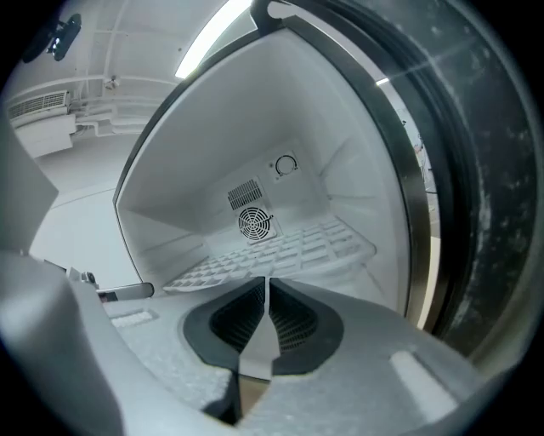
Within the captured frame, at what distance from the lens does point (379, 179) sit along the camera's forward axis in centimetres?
6.2

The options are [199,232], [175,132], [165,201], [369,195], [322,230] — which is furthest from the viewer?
[199,232]

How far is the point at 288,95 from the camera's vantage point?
119 mm

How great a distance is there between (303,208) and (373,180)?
0.21 metres

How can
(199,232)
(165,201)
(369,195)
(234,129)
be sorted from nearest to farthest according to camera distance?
(369,195) → (234,129) → (165,201) → (199,232)

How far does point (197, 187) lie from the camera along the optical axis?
0.29 m

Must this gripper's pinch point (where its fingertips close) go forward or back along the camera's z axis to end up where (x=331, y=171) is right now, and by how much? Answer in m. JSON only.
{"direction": "forward", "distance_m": 0.042}

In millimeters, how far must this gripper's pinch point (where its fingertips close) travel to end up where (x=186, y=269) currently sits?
276

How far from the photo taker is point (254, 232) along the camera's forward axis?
0.31m

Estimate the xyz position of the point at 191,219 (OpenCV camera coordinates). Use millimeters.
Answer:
(-227, 11, 341)

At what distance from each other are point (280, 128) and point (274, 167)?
9.2 centimetres

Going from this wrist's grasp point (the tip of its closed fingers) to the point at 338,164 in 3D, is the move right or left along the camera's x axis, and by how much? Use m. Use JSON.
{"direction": "right", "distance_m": 0.075}

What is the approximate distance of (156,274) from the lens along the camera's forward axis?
0.677 feet

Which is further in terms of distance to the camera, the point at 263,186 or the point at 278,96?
the point at 263,186

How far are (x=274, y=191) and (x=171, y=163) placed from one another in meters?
0.21

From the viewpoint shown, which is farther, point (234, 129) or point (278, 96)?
point (234, 129)

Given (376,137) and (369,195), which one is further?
(369,195)

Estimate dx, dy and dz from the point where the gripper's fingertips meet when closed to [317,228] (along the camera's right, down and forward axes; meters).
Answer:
(0.092, -0.029, 0.115)

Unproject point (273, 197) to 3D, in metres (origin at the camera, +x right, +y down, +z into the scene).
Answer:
(0.008, -0.040, 0.290)

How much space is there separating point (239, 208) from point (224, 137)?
0.590ft

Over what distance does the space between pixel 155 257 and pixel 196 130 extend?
26.5cm

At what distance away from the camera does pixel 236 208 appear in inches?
12.66

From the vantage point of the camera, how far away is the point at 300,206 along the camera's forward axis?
27.5 centimetres

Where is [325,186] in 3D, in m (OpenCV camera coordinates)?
(0.101, -0.052, 0.222)

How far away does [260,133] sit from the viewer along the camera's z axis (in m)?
0.19

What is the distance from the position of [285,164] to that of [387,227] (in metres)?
0.24

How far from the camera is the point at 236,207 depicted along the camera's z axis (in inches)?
12.65
